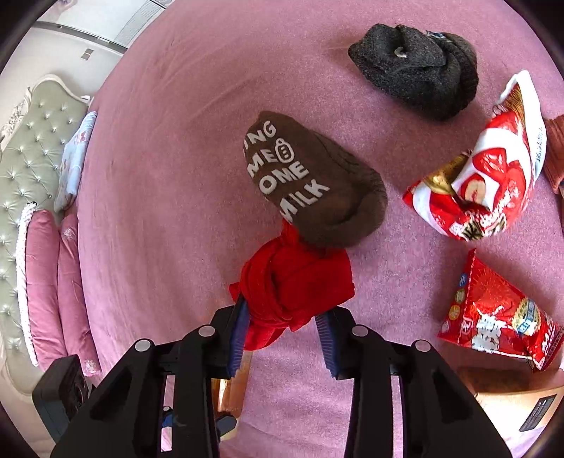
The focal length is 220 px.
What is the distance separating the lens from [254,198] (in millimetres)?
151

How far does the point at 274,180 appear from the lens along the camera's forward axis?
10.3 centimetres

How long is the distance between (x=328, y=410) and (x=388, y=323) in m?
0.08

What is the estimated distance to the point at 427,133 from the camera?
9.5 cm

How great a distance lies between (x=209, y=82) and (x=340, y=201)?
21.4cm

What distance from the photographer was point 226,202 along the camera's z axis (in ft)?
0.54

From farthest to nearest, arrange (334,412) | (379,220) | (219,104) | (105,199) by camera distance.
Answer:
1. (105,199)
2. (219,104)
3. (334,412)
4. (379,220)

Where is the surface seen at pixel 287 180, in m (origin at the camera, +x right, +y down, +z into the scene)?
(0.003, -0.027, 0.101)

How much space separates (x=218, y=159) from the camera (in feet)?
0.56

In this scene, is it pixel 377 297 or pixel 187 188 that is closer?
pixel 377 297

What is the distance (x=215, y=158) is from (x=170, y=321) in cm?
17.8

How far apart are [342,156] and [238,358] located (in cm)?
10.8

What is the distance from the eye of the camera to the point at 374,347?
66 millimetres

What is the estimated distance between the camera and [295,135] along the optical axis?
108mm

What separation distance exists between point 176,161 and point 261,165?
147mm

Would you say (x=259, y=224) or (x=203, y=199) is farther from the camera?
(x=203, y=199)

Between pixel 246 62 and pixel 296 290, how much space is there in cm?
21.6

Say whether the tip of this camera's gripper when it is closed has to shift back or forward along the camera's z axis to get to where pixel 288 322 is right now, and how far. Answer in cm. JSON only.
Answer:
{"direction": "back", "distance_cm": 3.4}

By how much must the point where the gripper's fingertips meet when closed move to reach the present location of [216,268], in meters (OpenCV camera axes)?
(-0.053, -0.011, 0.038)

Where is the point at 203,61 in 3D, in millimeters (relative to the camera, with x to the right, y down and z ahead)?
(-101, -231, 203)

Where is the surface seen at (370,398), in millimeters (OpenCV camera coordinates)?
(25, 45, 44)

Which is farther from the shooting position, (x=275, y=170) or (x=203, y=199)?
(x=203, y=199)

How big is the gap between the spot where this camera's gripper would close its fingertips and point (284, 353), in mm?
45

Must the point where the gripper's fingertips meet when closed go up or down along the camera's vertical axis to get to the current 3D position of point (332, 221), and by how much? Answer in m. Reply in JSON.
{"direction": "up", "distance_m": 0.043}

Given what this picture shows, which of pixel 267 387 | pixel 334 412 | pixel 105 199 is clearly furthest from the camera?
pixel 105 199

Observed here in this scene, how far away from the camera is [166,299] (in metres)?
0.21

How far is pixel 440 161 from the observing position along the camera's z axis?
92mm
